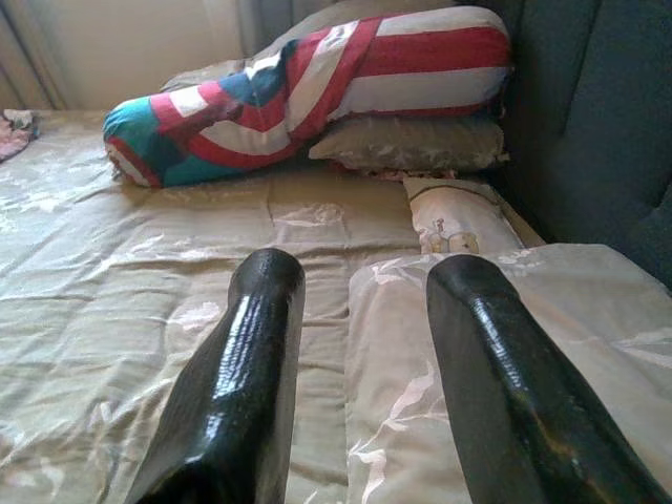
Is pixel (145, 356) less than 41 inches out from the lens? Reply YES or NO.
YES.
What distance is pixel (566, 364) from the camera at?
The depth is 2.6 inches.
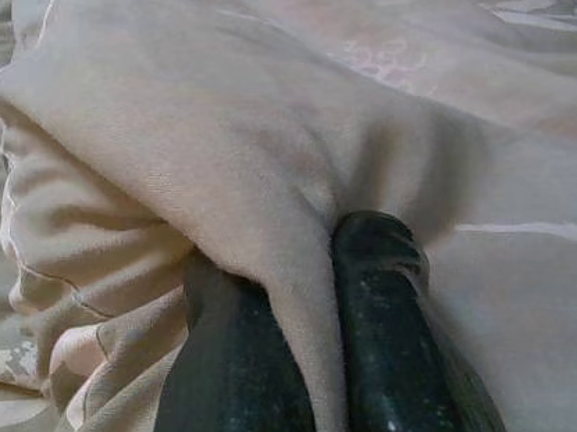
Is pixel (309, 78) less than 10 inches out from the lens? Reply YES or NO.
YES.
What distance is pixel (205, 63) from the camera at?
The depth is 4.9 inches.
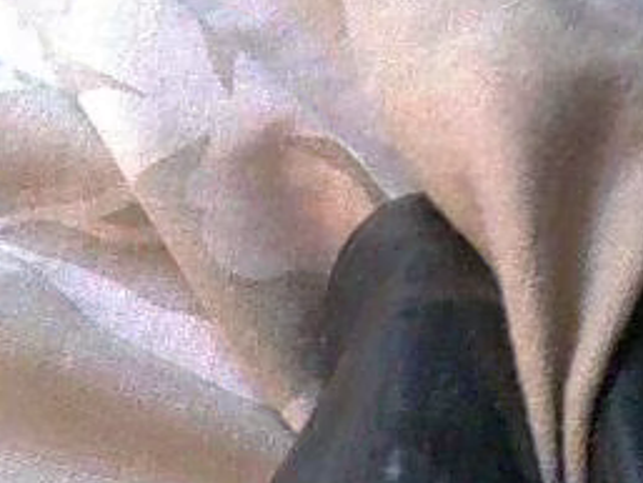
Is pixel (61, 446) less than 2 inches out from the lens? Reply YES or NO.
NO.
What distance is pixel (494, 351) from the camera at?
The depth is 2.5 inches.
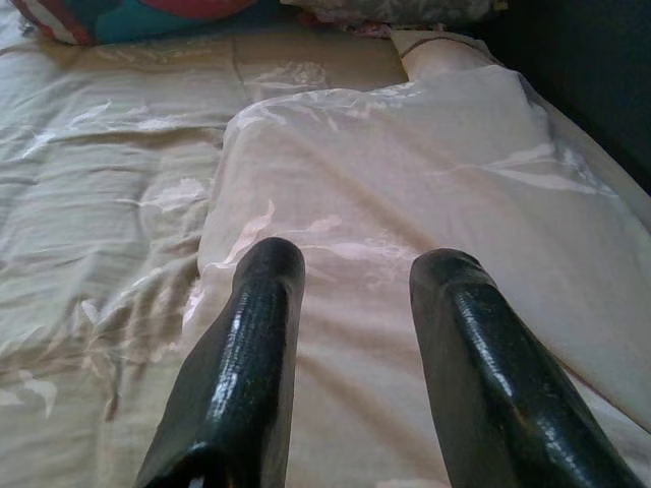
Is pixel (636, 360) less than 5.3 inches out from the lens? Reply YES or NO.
NO.
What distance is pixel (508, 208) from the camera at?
The depth is 13.0 inches.
